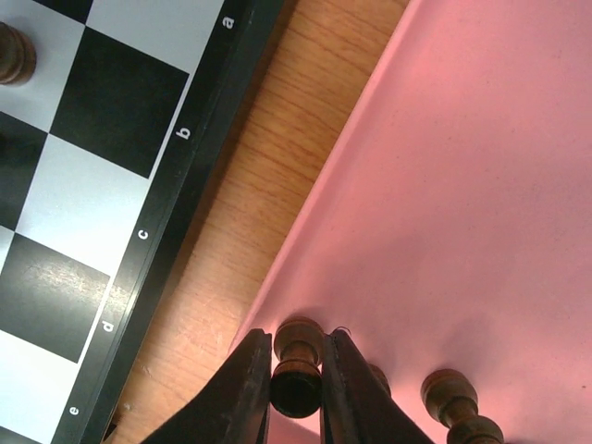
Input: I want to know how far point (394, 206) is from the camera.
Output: Estimated at 11.5cm.
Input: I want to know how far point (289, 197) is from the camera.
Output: Estimated at 11.9cm.
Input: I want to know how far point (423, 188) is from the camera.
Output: Estimated at 11.4cm.
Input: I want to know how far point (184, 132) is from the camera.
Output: Estimated at 10.1cm.
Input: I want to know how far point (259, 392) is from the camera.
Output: Estimated at 6.7cm.
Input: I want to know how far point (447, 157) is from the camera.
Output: Estimated at 11.2cm.
